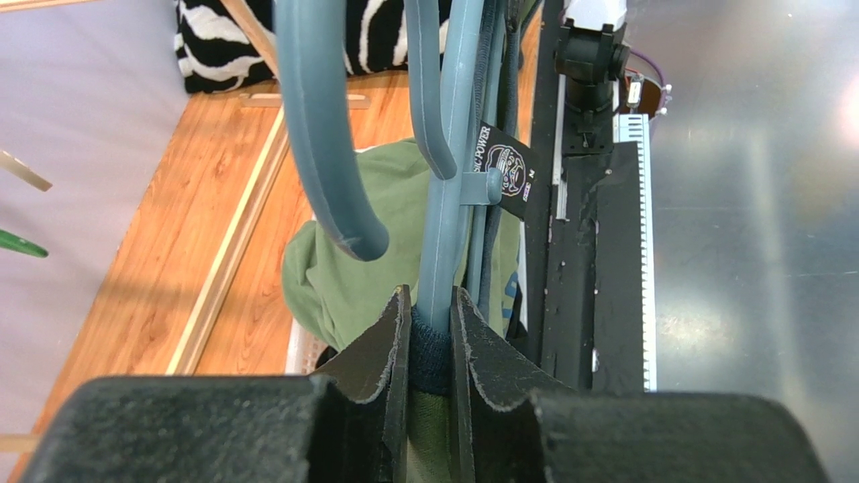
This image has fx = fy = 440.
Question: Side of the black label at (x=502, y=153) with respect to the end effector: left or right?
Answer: right

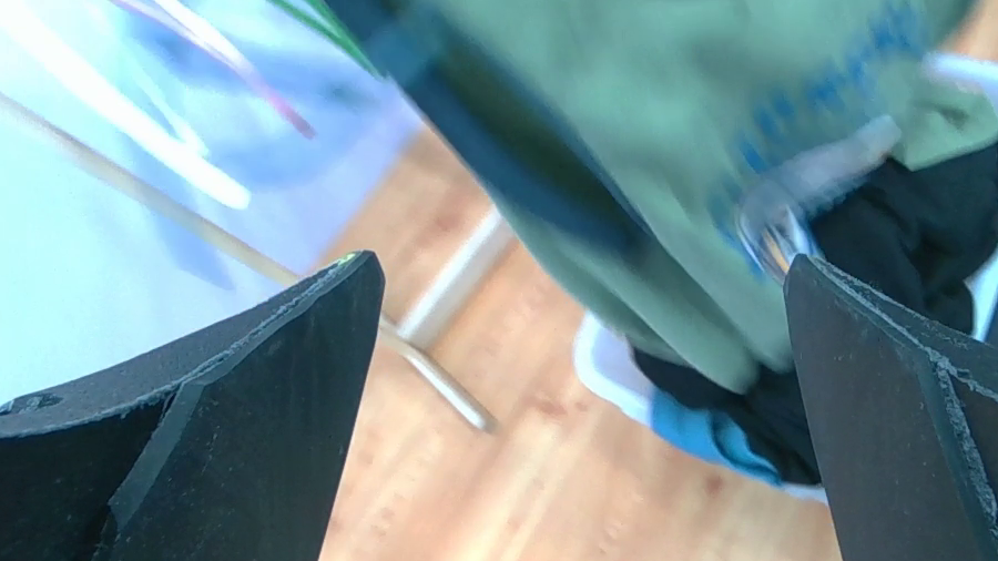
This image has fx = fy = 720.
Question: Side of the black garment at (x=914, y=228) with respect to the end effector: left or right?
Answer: right

